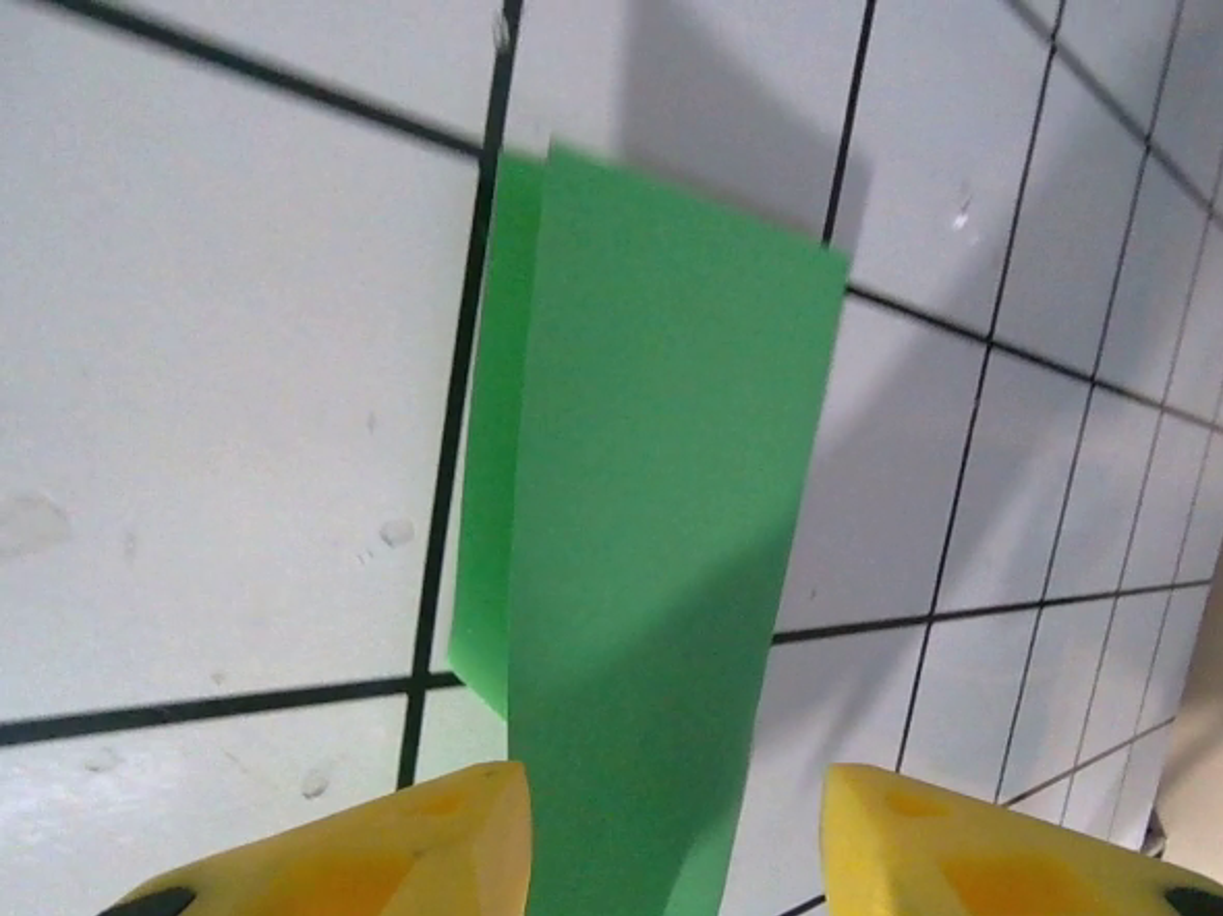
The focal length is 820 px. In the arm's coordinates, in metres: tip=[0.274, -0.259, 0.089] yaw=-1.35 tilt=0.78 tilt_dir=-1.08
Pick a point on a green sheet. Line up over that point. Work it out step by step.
Green sheet: pixel (637, 461)
Where the gripper would land: (366, 605)
Gap right in the picture ≈ 0.058 m
Gap up in the picture ≈ 0.020 m
Picture right, in the arm's axes = (cos(yaw), sin(yaw)) = (cos(-1.35), sin(-1.35)) = (0.219, -0.976)
Picture up, in the arm's axes = (-sin(yaw), cos(yaw)) = (0.976, 0.219)
Move = gap right * picture right + gap up * picture up = 0.058 * (0.219, -0.976) + 0.020 * (0.976, 0.219) = (0.032, -0.052) m
New position = tip + move = (0.274, -0.259) + (0.032, -0.052) = (0.306, -0.311) m
Length of the move = sqrt(0.032^2 + (-0.052)^2) = 0.061 m
Lined up before the move (within 0.02 m)? 0.061 >= 0.02, so no
